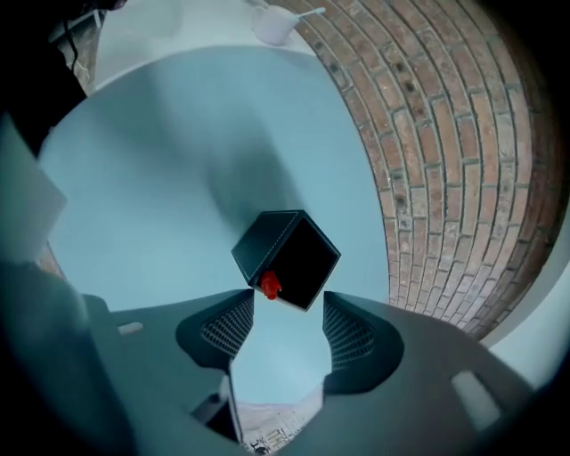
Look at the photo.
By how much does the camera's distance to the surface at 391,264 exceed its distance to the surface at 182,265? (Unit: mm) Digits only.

377

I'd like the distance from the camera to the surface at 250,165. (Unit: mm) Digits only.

209

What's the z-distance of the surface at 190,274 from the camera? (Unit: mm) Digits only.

174

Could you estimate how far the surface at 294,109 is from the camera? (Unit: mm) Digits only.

239

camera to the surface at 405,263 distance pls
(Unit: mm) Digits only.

476

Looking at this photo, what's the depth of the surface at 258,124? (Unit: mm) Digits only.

206

